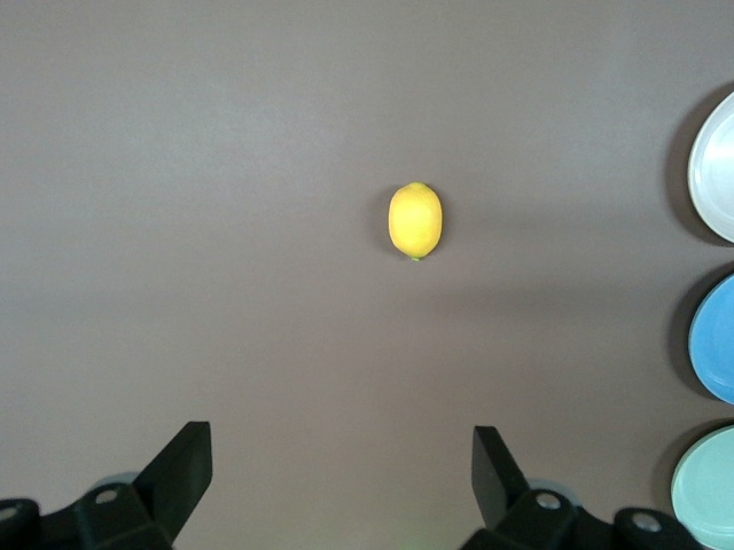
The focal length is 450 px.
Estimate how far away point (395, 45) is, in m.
0.511
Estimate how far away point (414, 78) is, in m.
0.519
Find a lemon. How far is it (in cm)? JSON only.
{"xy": [414, 220], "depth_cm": 50.0}
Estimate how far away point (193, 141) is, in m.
0.542
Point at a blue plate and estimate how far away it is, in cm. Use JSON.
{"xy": [712, 327], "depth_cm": 56.8}
